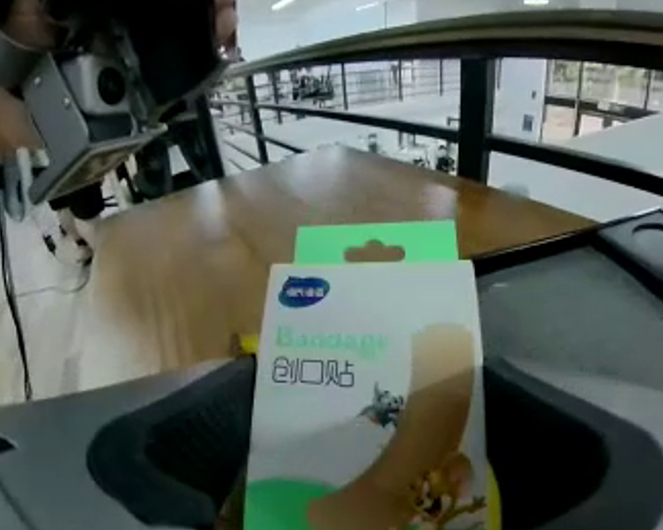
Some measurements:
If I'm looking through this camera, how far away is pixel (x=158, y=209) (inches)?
19.7 inches

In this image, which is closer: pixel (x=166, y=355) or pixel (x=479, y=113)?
pixel (x=166, y=355)

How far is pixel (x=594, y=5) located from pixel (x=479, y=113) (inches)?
310.1 inches

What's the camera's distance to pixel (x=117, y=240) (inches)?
16.8 inches

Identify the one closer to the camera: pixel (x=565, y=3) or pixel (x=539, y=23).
pixel (x=539, y=23)

